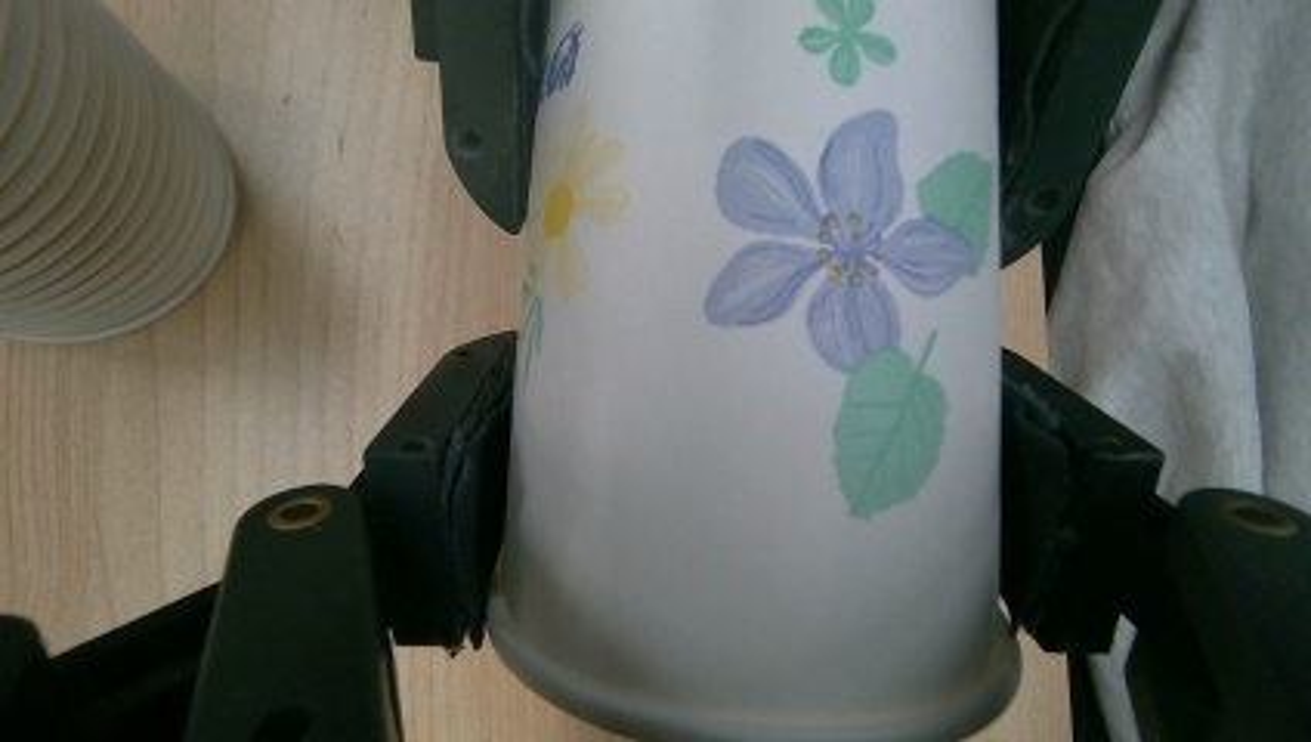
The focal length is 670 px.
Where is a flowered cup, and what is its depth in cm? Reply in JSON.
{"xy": [749, 588], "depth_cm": 5.4}
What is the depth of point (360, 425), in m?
0.168
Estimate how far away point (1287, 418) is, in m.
0.199
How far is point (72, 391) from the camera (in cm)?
15.7
